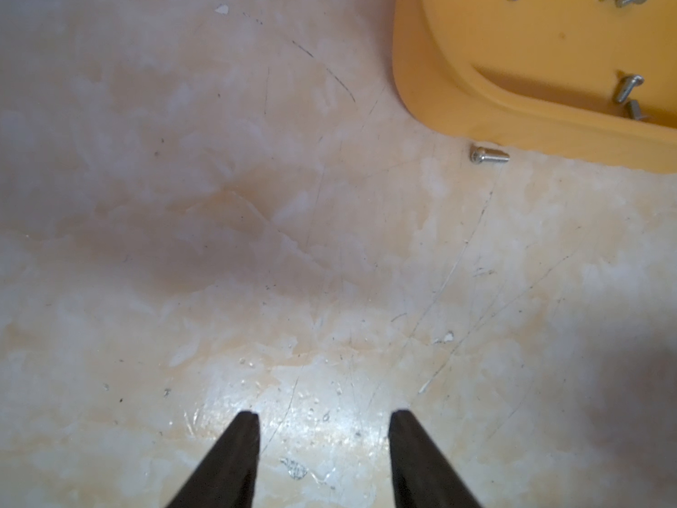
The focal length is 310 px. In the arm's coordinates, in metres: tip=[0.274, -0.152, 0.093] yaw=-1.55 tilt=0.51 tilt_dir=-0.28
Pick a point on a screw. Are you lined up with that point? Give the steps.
Screw: pixel (632, 81)
Going straight down, the gripper lands at: (296, 351)
Error right in the picture ~ 0.213 m
Error up in the picture ~ 0.156 m
Picture right, in the arm's axes = (cos(yaw), sin(yaw)) = (cos(-1.55), sin(-1.55)) = (0.021, -1.000)
Picture up, in the arm's axes = (-sin(yaw), cos(yaw)) = (1.000, 0.021)
Move = error right * picture right + error up * picture up = 0.213 * (0.021, -1.000) + 0.156 * (1.000, 0.021) = (0.160, -0.210) m
Target = tip + move = (0.274, -0.152) + (0.160, -0.210) = (0.434, -0.362) m
Distance to move = sqrt(0.160**2 + (-0.210)**2) = 0.264 m
Lined up (within 0.02 m)? 0.264 >= 0.02, so no
